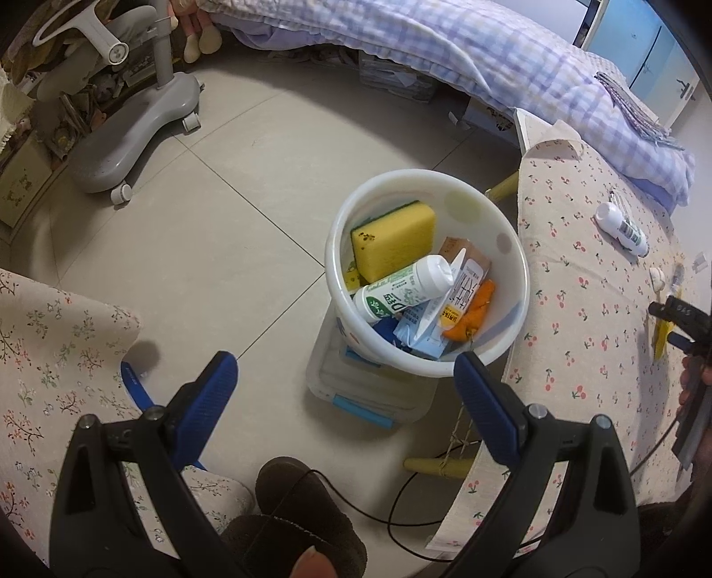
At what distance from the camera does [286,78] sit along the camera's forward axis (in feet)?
2.666

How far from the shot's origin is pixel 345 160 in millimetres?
648

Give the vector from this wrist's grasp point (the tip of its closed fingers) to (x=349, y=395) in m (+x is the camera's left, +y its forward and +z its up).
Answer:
(-0.006, 0.208, -0.117)

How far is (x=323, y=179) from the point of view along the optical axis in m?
0.619

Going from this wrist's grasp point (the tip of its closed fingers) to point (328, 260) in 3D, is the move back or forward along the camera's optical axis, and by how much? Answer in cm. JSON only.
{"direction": "forward", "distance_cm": 7.0}

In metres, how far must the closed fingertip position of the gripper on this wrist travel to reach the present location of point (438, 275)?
0.125

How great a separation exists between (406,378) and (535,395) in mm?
200

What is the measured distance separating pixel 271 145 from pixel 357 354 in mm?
594

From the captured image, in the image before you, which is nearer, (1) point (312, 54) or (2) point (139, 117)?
(2) point (139, 117)

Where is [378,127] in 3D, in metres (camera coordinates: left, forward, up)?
(-0.096, 0.707, 0.444)

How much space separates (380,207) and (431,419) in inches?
15.63

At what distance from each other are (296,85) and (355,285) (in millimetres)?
881

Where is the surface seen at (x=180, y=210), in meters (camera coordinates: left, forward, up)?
(0.408, 0.573, 0.174)

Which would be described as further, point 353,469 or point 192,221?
point 192,221

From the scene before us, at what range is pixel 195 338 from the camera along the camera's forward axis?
46.8 centimetres

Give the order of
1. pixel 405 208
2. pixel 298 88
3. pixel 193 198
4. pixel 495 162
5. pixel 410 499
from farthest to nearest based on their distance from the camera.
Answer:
1. pixel 298 88
2. pixel 495 162
3. pixel 193 198
4. pixel 410 499
5. pixel 405 208

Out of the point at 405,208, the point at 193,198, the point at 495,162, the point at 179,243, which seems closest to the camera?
the point at 405,208

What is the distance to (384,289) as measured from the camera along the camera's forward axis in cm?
24.9

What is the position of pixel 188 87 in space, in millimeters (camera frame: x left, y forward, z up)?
(541, 651, 666)

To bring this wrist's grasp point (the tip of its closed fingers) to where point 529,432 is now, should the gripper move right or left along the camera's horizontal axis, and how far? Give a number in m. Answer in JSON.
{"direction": "right", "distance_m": 0.054}

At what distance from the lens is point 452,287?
0.247 meters

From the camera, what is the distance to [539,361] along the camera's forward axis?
0.178m

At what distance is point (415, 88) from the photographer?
73.4cm

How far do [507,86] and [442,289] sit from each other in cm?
49.0

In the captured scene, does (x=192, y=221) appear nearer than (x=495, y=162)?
Yes

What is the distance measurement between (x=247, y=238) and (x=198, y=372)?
11.53 inches

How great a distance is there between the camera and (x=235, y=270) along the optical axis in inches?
20.64
